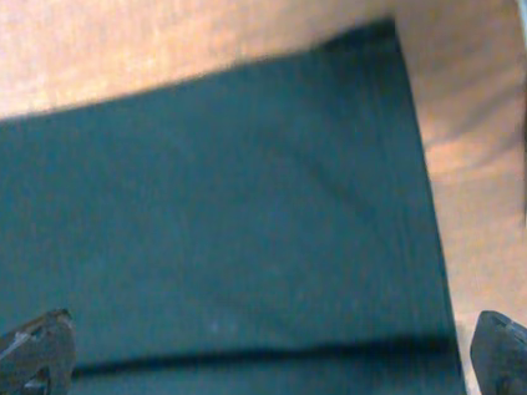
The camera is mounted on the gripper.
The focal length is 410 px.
- the dark fabric at <202, 209> L/R: left
- fingertip plane to the dark fabric at <202, 209> (centimeters): 16.0
